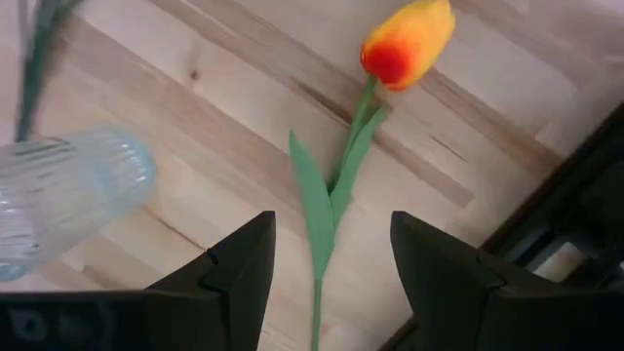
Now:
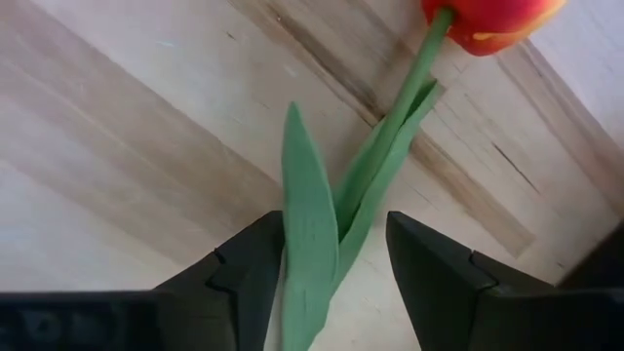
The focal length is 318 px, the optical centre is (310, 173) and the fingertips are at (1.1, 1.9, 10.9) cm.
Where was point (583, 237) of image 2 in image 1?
[513, 194]
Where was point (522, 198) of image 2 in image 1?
[459, 169]
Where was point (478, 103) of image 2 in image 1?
[415, 113]
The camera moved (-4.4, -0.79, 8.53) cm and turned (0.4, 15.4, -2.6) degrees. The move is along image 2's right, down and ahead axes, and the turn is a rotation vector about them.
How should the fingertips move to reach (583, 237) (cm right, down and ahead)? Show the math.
In image 1: (513, 194)
Lens distortion: small
With the camera's turn undone = (513, 194) rotated by (-0.4, -15.4, 2.6) degrees = (407, 200)
Parallax in x = 407 − 583 = -176 px
Pixels from centre = 407 − 310 = 97 px
Depth = (focal length × move right − pixels from centre × move ahead) / parallax = (318 × (-4.4) − 97 × 8.53) / (-176) = (-1399.2 − 827.41) / (-176) = -2226.61 / (-176) = 12.7 cm
Right of the camera ≈ 11.1 cm
Down from the camera ≈ 2.6 cm
Offset = (right, down, depth) − fingertips = (11.1, 2.6, 12.7) − (1.1, 1.9, 10.9) = (10.0, 0.7, 1.8) cm
Between the fingers? no
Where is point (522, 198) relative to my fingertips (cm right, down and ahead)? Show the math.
In image 1: (459, 169)
Lens distortion: small
With the camera's turn undone = (459, 169) rotated by (-0.4, -15.4, 2.6) degrees = (364, 176)
Parallax in x = 364 − 522 = -158 px
Pixels from centre = 364 − 310 = 54 px
Depth = (focal length × move right − pixels from centre × move ahead) / parallax = (318 × (-4.4) − 54 × 8.53) / (-158) = (-1399.2 − 460.62) / (-158) = -1859.82 / (-158) = 11.8 cm
Right of the camera = (x − centre x) × depth / focal length = (522 − 310) × 11.8 / 318 = 7.9 cm
Down from the camera = (y − centre y) × depth / focal length = (198 − 173) × 11.8 / 318 = 0.9 cm
Offset = (right, down, depth) − fingertips = (7.9, 0.9, 11.8) − (1.1, 1.9, 10.9) = (6.8, -1.0, 0.9) cm
Between the fingers? no
